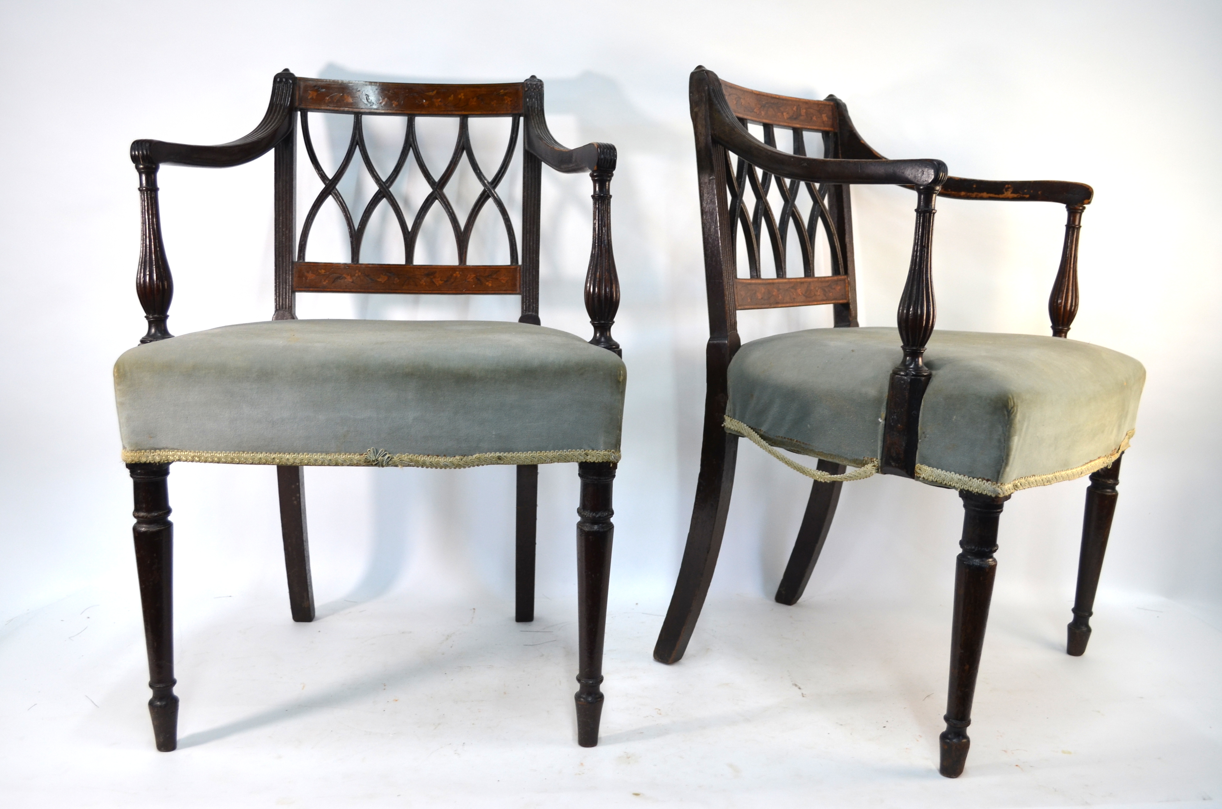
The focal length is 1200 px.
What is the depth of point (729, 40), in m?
1.804
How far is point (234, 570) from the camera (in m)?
1.856
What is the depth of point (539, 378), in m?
1.249
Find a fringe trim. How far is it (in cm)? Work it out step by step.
Pixel: (373, 456)
Edges: (124, 456), (619, 460)
Span in the image = sqrt((619 - 124)^2 + (460 - 456)^2) = 495 px
True span ≈ 51.6 cm
Distance = focal length * true span / span in the image = 1200 * 51.6 / 495 = 125.1 cm
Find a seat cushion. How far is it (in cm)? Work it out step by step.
Pixel: (372, 394)
Edges: (115, 394), (621, 394)
Span in the image = 621 - 115 = 506 px
True span ≈ 52.6 cm
Distance = focal length * true span / span in the image = 1200 * 52.6 / 506 = 124.7 cm
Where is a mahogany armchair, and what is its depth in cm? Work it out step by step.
Pixel: (884, 370)
Edges: (693, 72), (1074, 654)
Span in the image = sqrt((1074 - 693)^2 + (654 - 72)^2) = 696 px
True span ≈ 77.2 cm
Distance = focal length * true span / span in the image = 1200 * 77.2 / 696 = 133.1 cm
